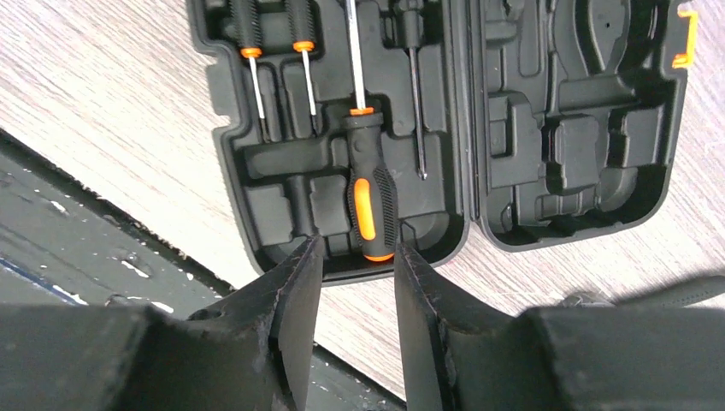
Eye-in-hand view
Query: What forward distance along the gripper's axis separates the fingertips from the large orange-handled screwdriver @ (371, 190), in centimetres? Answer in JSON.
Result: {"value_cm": 7.1}
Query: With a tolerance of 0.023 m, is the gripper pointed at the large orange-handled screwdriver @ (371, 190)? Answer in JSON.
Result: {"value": false}
